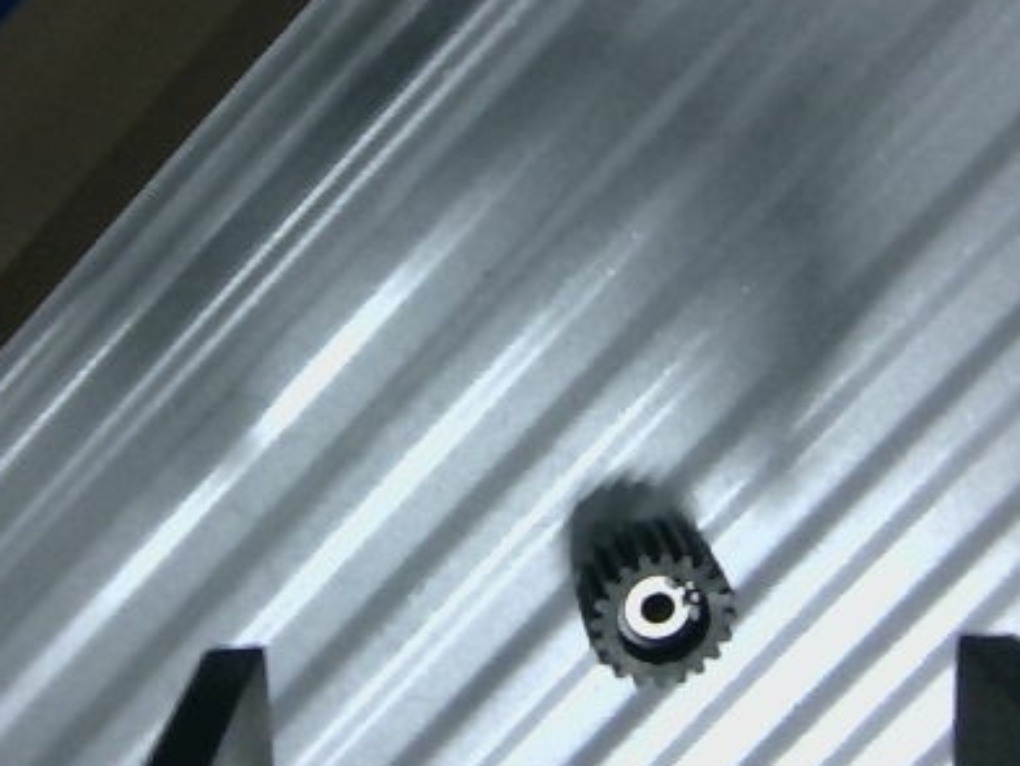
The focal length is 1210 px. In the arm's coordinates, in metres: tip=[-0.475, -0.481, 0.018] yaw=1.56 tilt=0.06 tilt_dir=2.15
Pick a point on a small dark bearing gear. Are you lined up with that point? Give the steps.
Small dark bearing gear: pixel (657, 606)
Spot straight below the gripper: (596, 640)
Gap right in the image ≈ 0.009 m
Gap up in the image ≈ 0.004 m
Image right, in the arm's axes = (cos(yaw), sin(yaw)) = (cos(1.56), sin(1.56)) = (0.011, 1.000)
Image up, in the arm's axes = (-sin(yaw), cos(yaw)) = (-1.000, 0.011)
Move = gap right × image right + gap up × image up = 0.009 × (0.011, 1.000) + 0.004 × (-1.000, 0.011) = (-0.004, 0.009) m
Target = tip + move = (-0.475, -0.481) + (-0.004, 0.009) = (-0.479, -0.472) m
Length of the move = √((-0.004)² + 0.009²) = 0.010 m
Lined up (within 0.02 m)? 0.010 < 0.02, so yes
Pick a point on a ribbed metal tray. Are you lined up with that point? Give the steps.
Ribbed metal tray: pixel (813, 131)
Spot straight below the gripper: (596, 640)
Gap right in the image ≈ 0.033 m
Gap up in the image ≈ 0.071 m
Image right, in the arm's axes = (cos(yaw), sin(yaw)) = (cos(1.56), sin(1.56)) = (0.011, 1.000)
Image up, in the arm's axes = (-sin(yaw), cos(yaw)) = (-1.000, 0.011)
Move = gap right × image right + gap up × image up = 0.033 × (0.011, 1.000) + 0.071 × (-1.000, 0.011) = (-0.071, 0.034) m
Target = tip + move = (-0.475, -0.481) + (-0.071, 0.034) = (-0.546, -0.447) m
Length of the move = √((-0.071)² + 0.034²) = 0.079 m
Lined up (within 0.02 m)? 0.079 ≥ 0.02, so no
